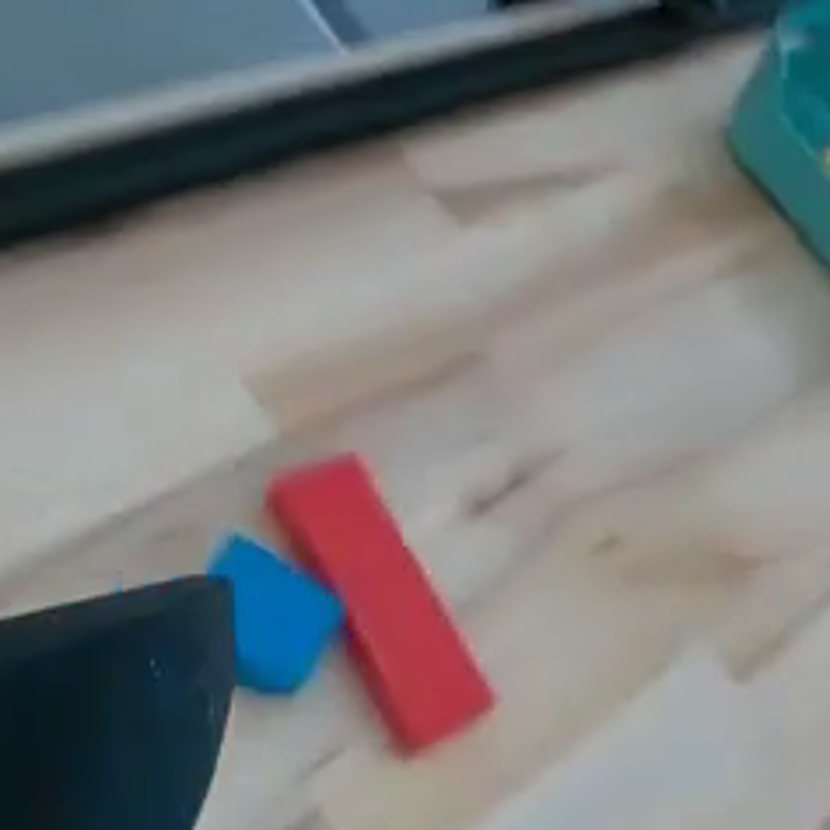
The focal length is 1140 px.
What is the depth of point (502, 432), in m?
0.41
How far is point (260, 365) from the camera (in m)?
0.38
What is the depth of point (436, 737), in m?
0.32
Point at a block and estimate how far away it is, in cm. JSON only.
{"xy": [415, 660], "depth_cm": 33.2}
